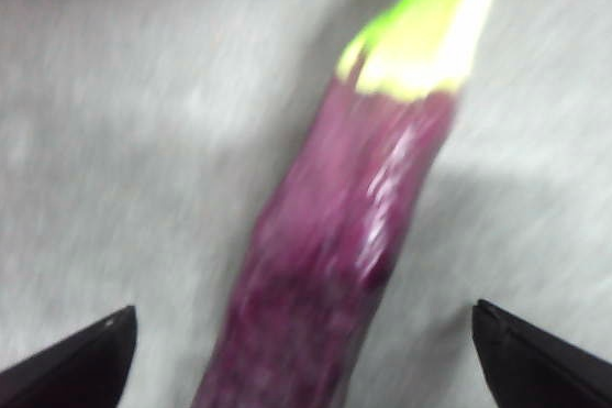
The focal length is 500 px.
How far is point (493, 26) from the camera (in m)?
0.12
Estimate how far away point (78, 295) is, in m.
0.17
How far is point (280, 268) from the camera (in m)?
0.12
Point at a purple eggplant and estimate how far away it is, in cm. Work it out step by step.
Position in the image: (331, 229)
Edges: (273, 193), (403, 242)
Size in pixels = √((403 − 273)² + (242 − 193)²) = 139 px
Real size ≈ 3.4 cm
Distance = focal length × real size / size in pixels = 500 × 3.4 / 139 = 12.2 cm
